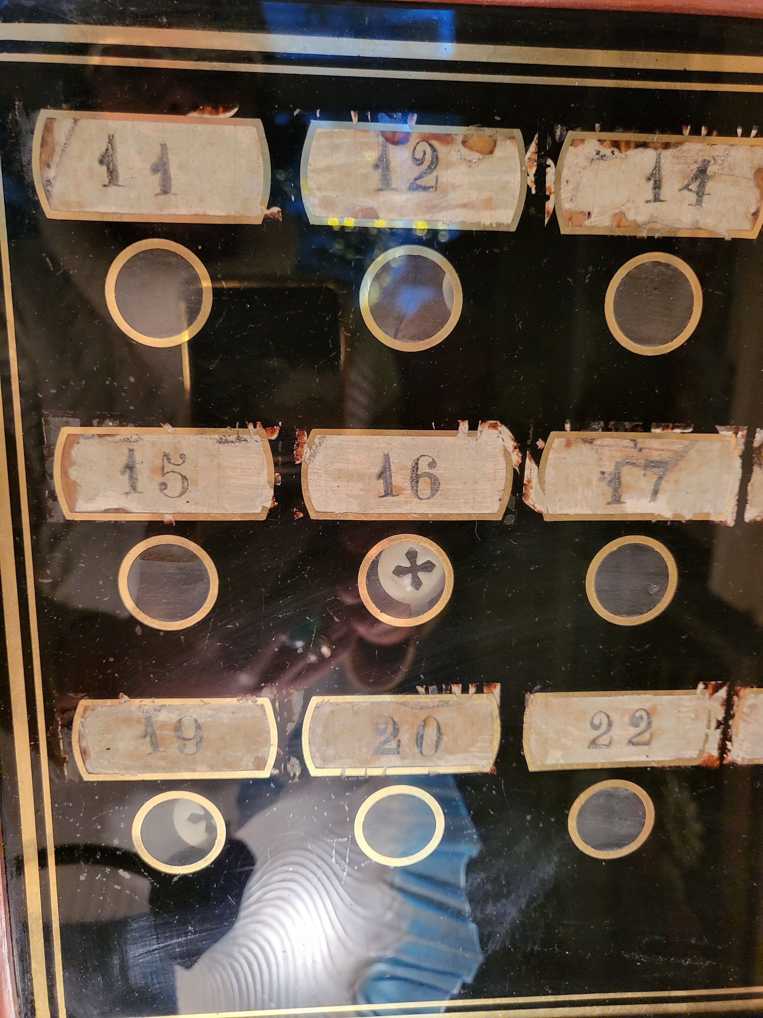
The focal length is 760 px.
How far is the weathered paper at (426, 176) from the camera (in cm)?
17.8
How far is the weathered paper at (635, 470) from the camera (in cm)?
19.8
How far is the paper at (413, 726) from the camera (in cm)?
20.7
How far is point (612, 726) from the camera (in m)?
0.208
